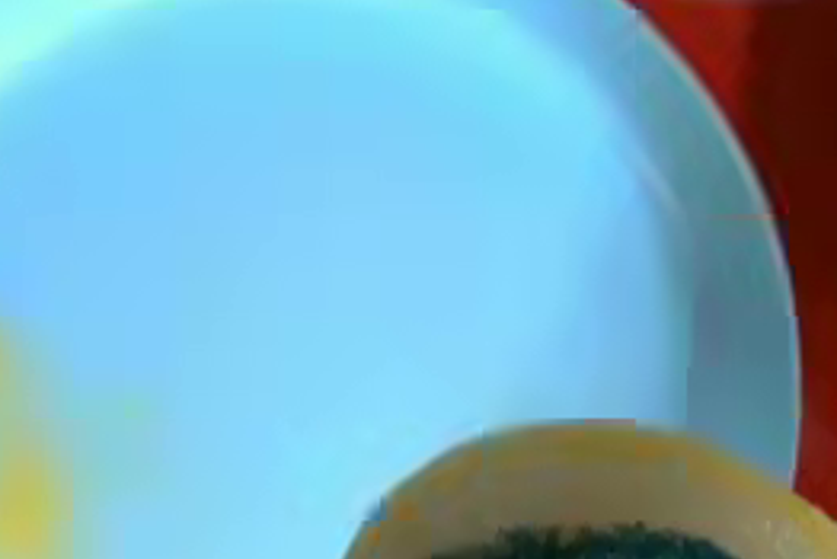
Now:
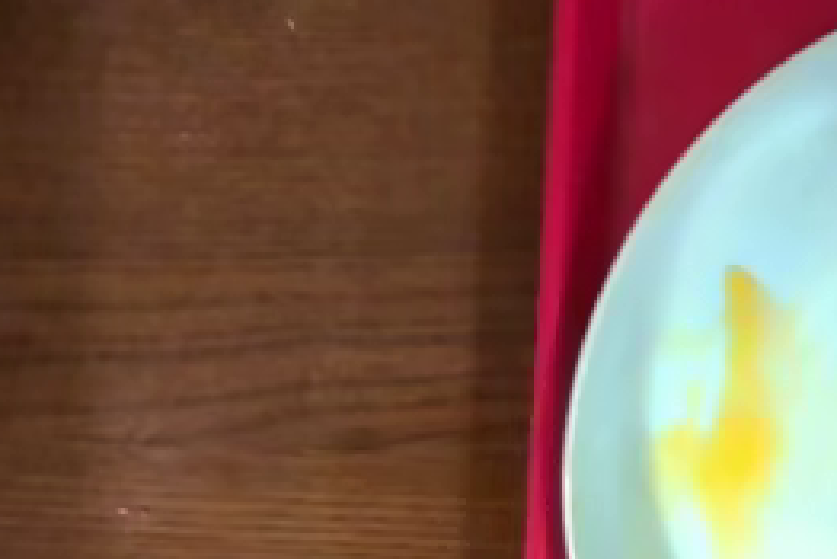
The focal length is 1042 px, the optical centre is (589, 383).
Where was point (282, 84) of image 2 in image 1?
out of view
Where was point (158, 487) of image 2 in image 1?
out of view
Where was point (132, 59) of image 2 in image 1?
out of view
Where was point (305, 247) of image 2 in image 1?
out of view
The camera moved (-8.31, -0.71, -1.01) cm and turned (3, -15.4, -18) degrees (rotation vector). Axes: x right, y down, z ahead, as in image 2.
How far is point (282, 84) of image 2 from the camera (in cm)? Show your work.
Match in image 1: out of view, so can't triangulate
Depth ~ 20.0 cm
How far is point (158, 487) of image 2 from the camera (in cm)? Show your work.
Match in image 1: out of view, so can't triangulate
Depth ~ 20.4 cm
